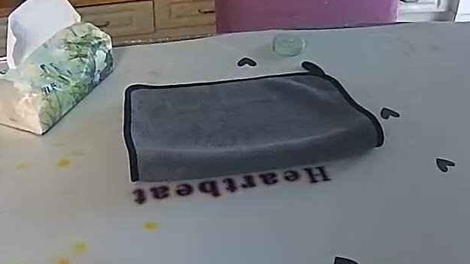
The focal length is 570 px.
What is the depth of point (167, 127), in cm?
68.9
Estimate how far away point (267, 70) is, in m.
0.830
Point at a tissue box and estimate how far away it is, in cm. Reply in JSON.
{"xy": [36, 92], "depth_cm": 66.5}
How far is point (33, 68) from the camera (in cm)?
68.0
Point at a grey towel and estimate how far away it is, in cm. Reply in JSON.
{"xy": [280, 120], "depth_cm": 71.6}
